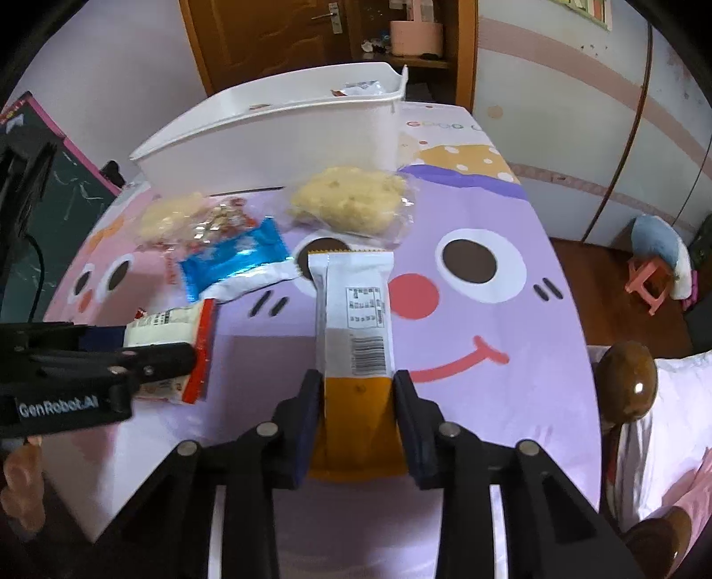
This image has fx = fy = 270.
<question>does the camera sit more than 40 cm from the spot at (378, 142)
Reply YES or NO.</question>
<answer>NO.</answer>
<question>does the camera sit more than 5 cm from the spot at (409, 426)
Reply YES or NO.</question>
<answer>YES.</answer>
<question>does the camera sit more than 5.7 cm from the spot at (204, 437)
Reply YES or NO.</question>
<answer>YES.</answer>
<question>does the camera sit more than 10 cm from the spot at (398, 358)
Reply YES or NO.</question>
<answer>YES.</answer>
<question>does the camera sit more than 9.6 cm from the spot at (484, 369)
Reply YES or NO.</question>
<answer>YES.</answer>
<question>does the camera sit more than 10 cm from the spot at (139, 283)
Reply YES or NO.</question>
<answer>YES.</answer>
